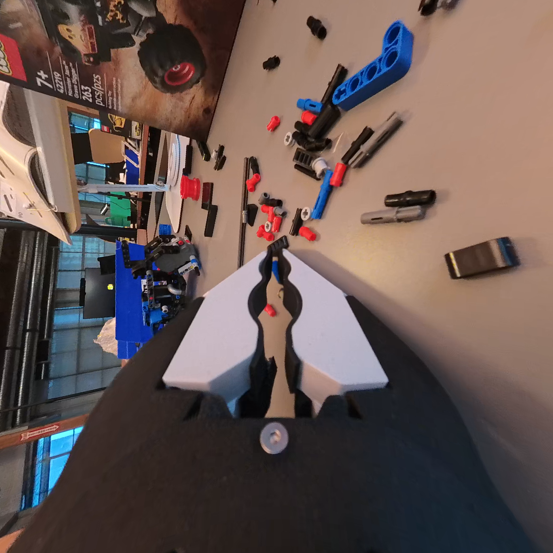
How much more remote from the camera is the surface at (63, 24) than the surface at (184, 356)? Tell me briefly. About 10.9 centimetres.
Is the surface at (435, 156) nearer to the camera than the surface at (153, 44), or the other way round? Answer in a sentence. The surface at (435, 156) is closer to the camera.
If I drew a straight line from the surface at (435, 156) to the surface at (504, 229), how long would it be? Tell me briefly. ~3.3 centimetres
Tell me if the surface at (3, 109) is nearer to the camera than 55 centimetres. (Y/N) Y
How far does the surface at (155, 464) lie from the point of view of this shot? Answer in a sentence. That's 4.5 centimetres.
